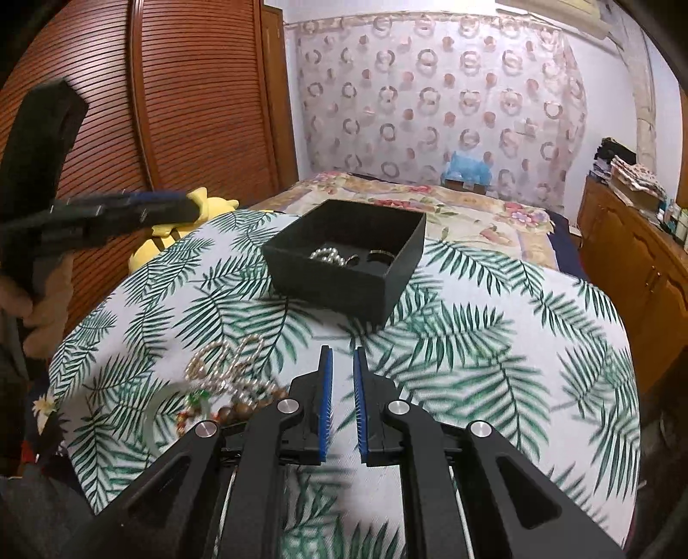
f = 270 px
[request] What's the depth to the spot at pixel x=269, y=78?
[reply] It's 104.5cm away.
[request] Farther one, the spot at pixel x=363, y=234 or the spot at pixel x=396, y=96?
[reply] The spot at pixel x=396, y=96, by depth.
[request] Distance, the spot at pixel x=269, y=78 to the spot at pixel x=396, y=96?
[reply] It's about 103.1cm.
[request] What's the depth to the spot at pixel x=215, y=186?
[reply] The spot at pixel x=215, y=186 sits about 103.1cm away.
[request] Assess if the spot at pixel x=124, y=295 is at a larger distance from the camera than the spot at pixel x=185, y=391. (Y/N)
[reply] Y
